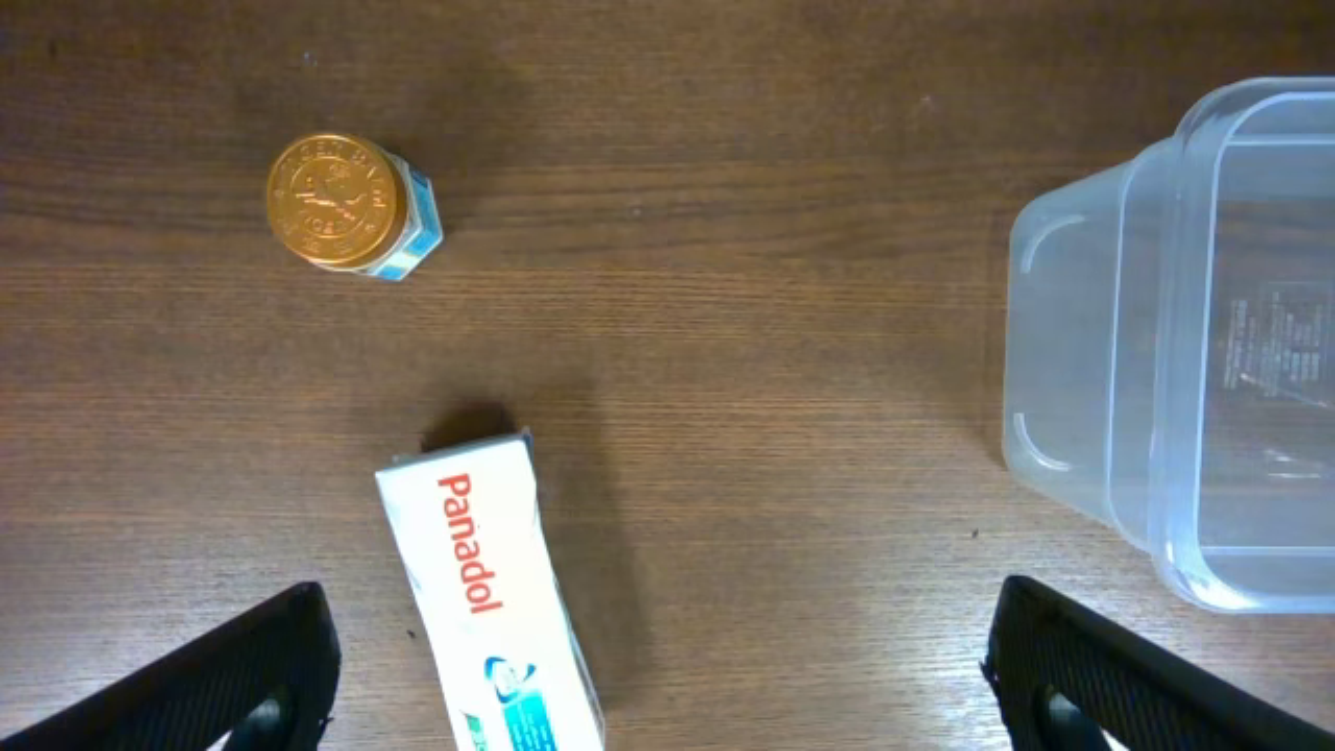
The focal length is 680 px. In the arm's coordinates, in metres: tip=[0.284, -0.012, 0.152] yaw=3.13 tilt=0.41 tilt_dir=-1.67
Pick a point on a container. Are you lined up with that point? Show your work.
Container: pixel (1171, 366)
Where the gripper would land: (650, 445)
Gap right in the picture ~ 0.127 m
Gap up in the picture ~ 0.034 m
Picture right, in the arm's axes = (cos(yaw), sin(yaw)) = (cos(3.13), sin(3.13)) = (-1.000, 0.012)
Picture up, in the arm's axes = (-sin(yaw), cos(yaw)) = (-0.012, -1.000)
Move = gap right * picture right + gap up * picture up = 0.127 * (-1.000, 0.012) + 0.034 * (-0.012, -1.000) = (-0.127, -0.032) m
Goal = tip + move = (0.284, -0.012) + (-0.127, -0.032) = (0.157, -0.044) m
Distance to move = sqrt((-0.127)**2 + (-0.032)**2) = 0.131 m
Lined up (within 0.02 m)? 0.131 >= 0.02, so no
